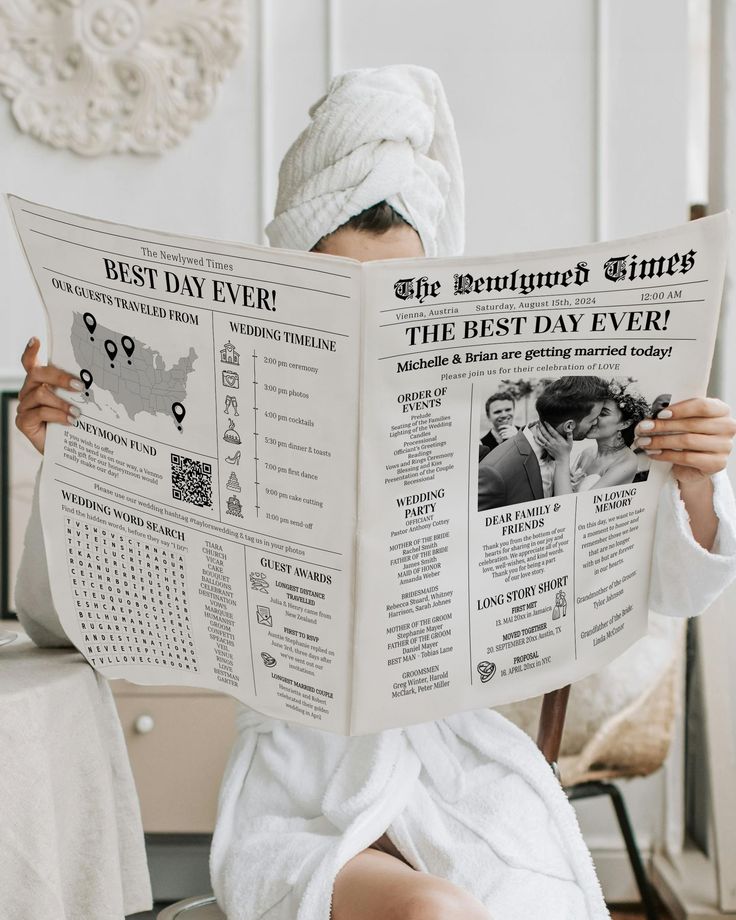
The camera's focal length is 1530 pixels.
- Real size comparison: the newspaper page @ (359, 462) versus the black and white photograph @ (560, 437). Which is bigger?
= newspaper page
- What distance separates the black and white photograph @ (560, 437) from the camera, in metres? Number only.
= 1.27
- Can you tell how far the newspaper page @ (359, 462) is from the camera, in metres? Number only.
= 1.22
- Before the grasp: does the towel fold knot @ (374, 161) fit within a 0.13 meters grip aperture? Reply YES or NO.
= NO
